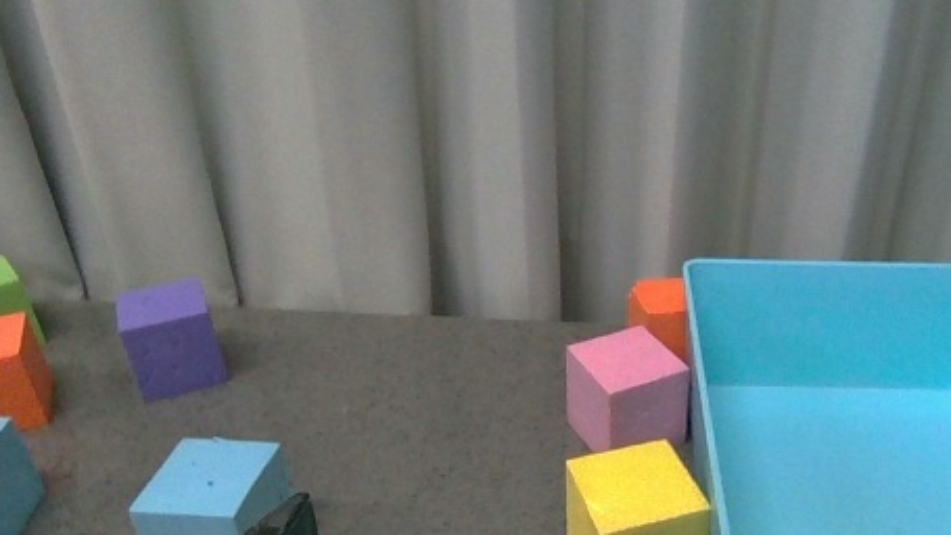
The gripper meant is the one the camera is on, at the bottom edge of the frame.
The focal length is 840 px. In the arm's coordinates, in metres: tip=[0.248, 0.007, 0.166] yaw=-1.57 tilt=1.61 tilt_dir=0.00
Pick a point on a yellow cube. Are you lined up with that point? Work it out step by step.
Yellow cube: pixel (640, 513)
Going straight down, the gripper lands: below the image
Offset right in the image: about 0.019 m
Offset up in the image: about 0.246 m
Image right, in the arm's axes = (cos(yaw), sin(yaw)) = (cos(-1.57), sin(-1.57)) = (0.001, -1.000)
Image up, in the arm's axes = (-sin(yaw), cos(yaw)) = (1.000, 0.001)
Move = offset right * image right + offset up * image up = 0.019 * (0.001, -1.000) + 0.246 * (1.000, 0.001) = (0.246, -0.019) m
Goal = tip + move = (0.248, 0.007) + (0.246, -0.019) = (0.494, -0.012) m
Length of the move = sqrt(0.246^2 + (-0.019)^2) = 0.247 m
Lined up (within 0.02 m)? 0.247 >= 0.02, so no
